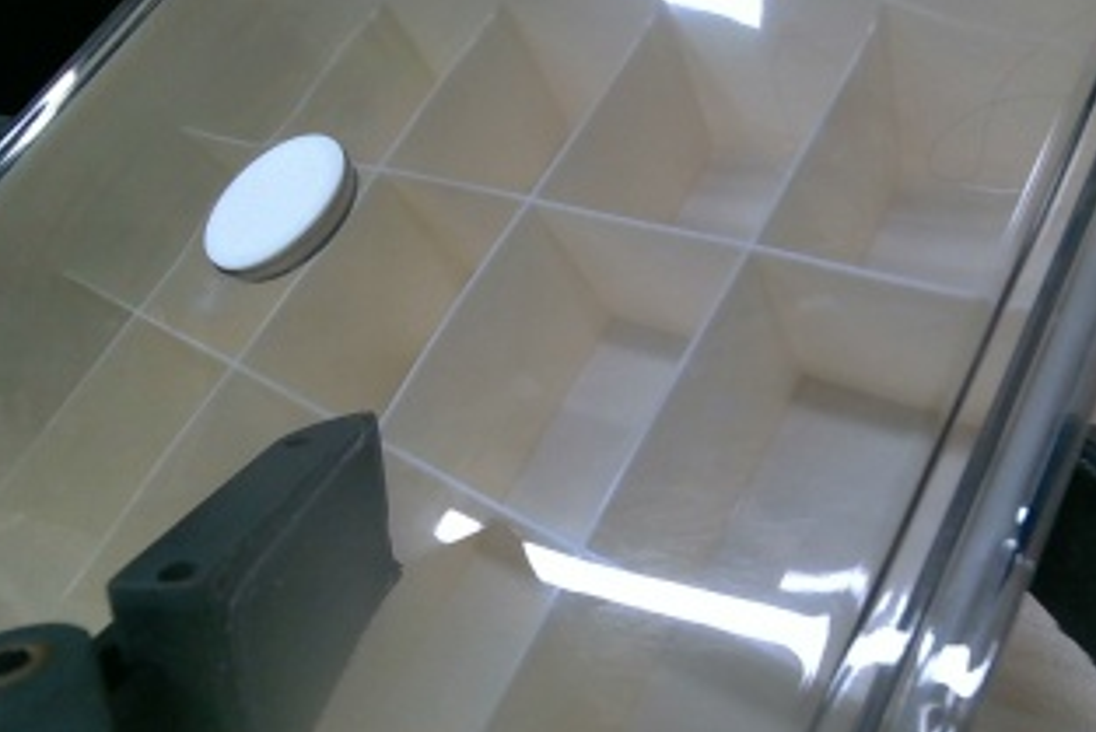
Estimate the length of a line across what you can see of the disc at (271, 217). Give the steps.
Physical size ≈ 3.3 cm
Edges: (221, 268), (342, 147)
Apparent size = √((342 - 221)² + (268 - 147)²) = 171 px
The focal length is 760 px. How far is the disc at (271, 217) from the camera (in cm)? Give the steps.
Depth = focal length · physical size / apparent size = 760 · 3.3 / 171 = 14.7 cm
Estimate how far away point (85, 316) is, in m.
0.249
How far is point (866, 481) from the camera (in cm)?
16.1
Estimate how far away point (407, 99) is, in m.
0.260
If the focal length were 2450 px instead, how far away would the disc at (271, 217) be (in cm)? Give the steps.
Depth = focal length · physical size / apparent size = 2450 · 3.3 / 171 = 47.3 cm
